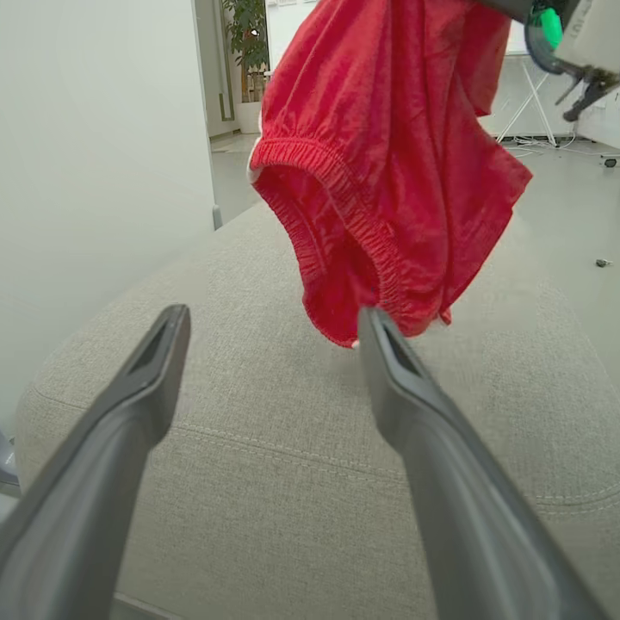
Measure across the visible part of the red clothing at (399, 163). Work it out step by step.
Actual size: about 14.1 cm
Edge pixels: (254, 184), (504, 149)
Apparent size = sqrt((504 - 254)^2 + (184 - 149)^2) = 252 px
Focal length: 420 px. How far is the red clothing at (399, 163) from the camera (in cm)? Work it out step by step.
Depth = focal length * actual size / apparent size = 420 * 14.1 / 252 = 23.5 cm
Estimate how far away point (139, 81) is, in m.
0.951
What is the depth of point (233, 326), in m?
0.405
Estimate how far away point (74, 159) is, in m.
0.781
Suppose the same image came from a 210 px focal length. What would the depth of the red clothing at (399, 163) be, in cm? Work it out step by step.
Depth = focal length * actual size / apparent size = 210 * 14.1 / 252 = 11.8 cm
